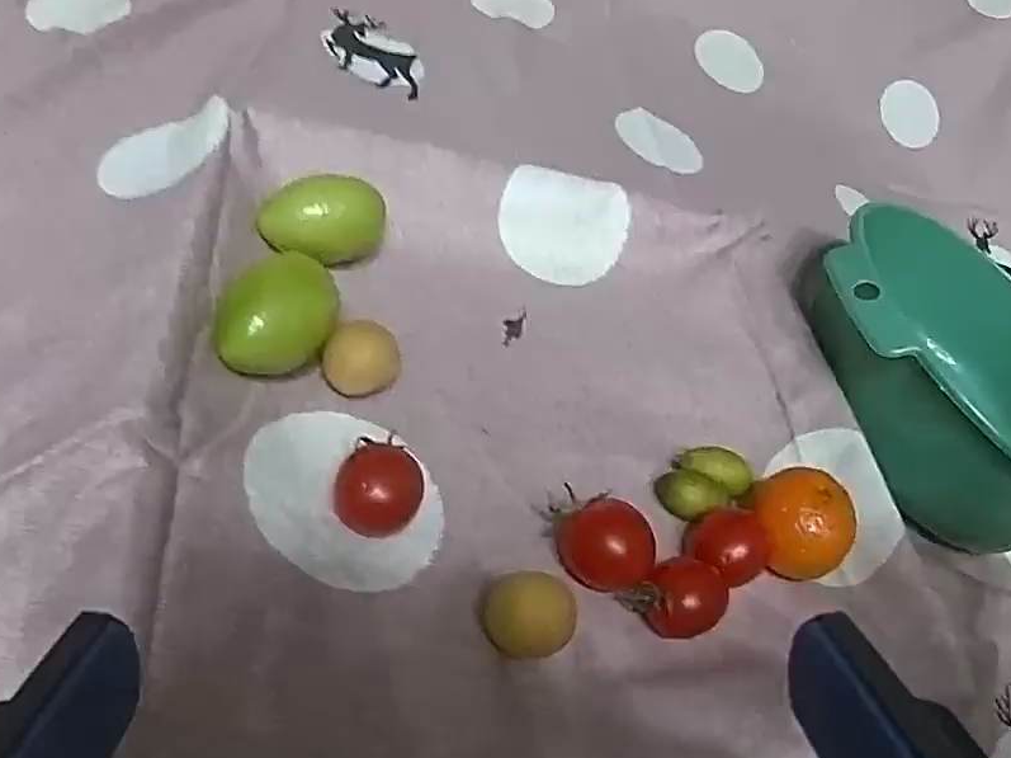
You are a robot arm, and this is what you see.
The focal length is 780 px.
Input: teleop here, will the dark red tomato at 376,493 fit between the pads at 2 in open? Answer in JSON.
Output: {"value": true}
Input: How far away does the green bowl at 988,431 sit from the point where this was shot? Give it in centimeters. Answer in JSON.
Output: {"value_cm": 26.9}
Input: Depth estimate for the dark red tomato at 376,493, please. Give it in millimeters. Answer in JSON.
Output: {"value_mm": 229}
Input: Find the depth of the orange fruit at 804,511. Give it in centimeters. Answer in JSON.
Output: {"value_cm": 26.7}
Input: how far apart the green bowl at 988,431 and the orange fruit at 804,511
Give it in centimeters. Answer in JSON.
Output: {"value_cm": 9.4}
